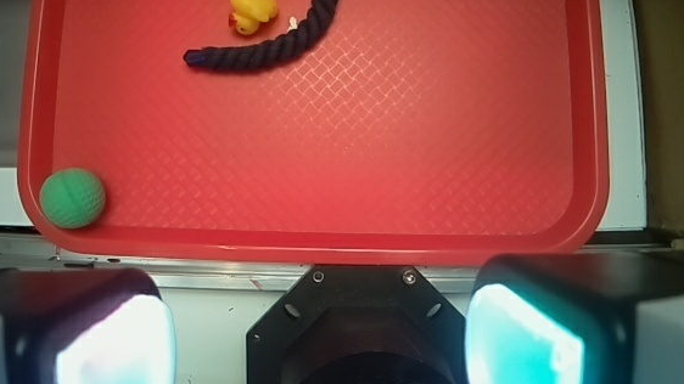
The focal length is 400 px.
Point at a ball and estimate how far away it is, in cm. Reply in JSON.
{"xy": [73, 197], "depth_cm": 27.1}
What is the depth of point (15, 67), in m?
0.319
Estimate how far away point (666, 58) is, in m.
0.270
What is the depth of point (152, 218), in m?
0.294
